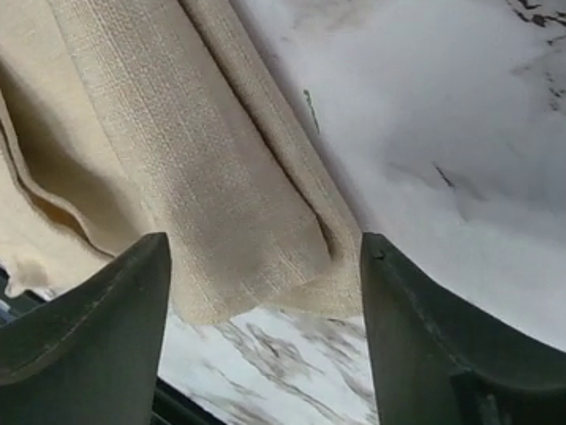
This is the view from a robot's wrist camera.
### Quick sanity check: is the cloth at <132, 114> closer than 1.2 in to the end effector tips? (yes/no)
No.

